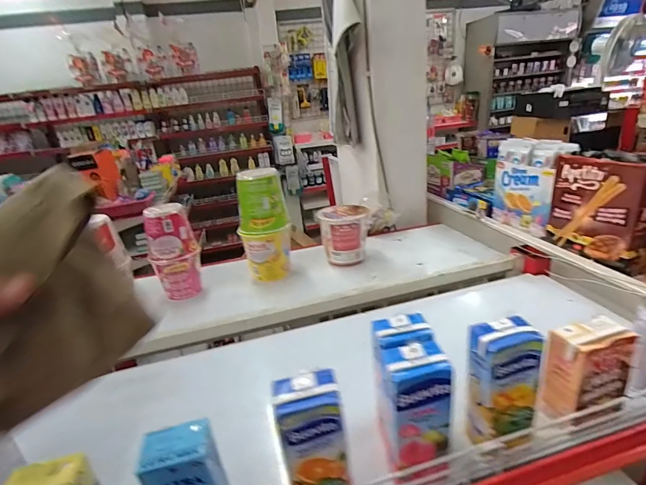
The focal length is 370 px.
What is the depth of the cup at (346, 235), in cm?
80.4
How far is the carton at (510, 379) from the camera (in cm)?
34.3
